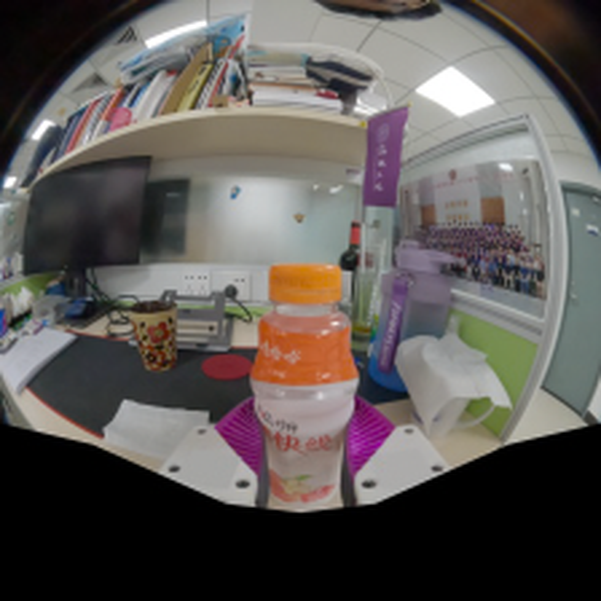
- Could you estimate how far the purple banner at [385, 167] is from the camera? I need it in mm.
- Close to 343 mm.
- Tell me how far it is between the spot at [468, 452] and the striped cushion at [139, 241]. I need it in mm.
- I'd need a view that shows the striped cushion, and this one doesn't.
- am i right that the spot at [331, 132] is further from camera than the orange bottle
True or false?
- True
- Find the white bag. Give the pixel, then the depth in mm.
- [441, 376], 184 mm
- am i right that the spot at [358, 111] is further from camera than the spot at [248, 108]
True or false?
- True
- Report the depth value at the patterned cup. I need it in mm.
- The camera is 300 mm from the patterned cup.
